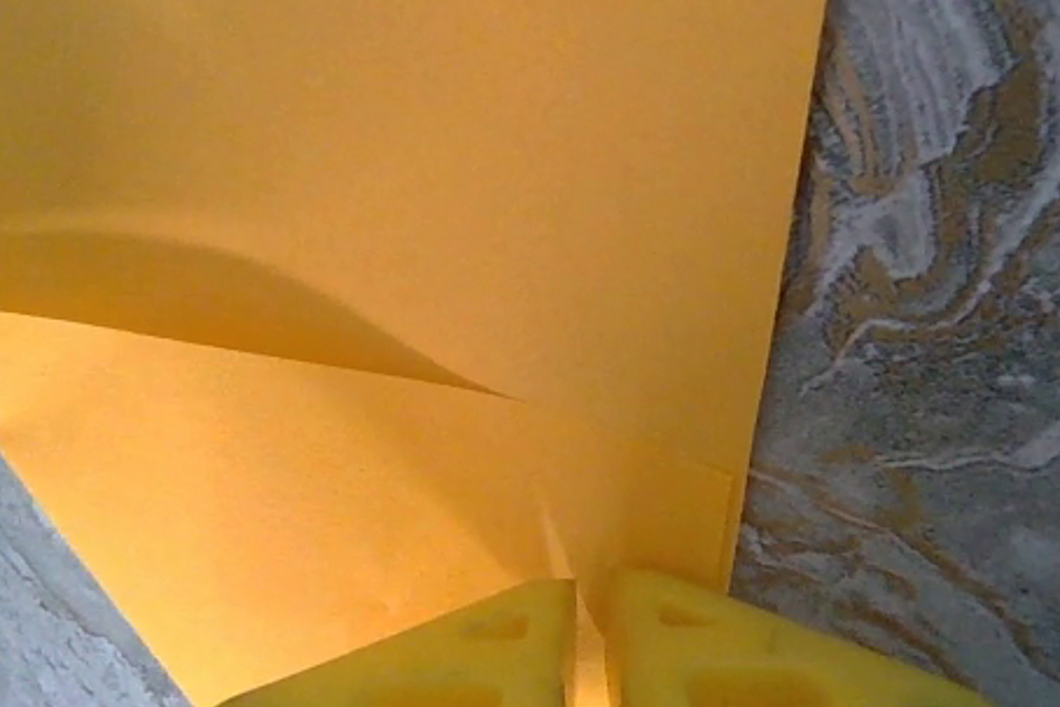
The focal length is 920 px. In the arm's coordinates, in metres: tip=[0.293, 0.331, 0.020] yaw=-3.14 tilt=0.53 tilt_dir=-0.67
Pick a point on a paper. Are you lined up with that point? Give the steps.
Paper: pixel (374, 57)
Going straight down, the gripper lands at: (604, 611)
Gap right in the image ≈ -0.024 m
Gap up in the image ≈ 0.058 m
Image right, in the arm's axes = (cos(yaw), sin(yaw)) = (cos(-3.14), sin(-3.14)) = (-1.000, -0.002)
Image up, in the arm's axes = (-sin(yaw), cos(yaw)) = (0.002, -1.000)
Move = gap right * image right + gap up * image up = -0.024 * (-1.000, -0.002) + 0.058 * (0.002, -1.000) = (0.024, -0.058) m
Target = tip + move = (0.293, 0.331) + (0.024, -0.058) = (0.317, 0.273) m
Distance to move = sqrt(0.024^2 + (-0.058)^2) = 0.063 m
Lined up (within 0.02 m)? 0.063 >= 0.02, so no
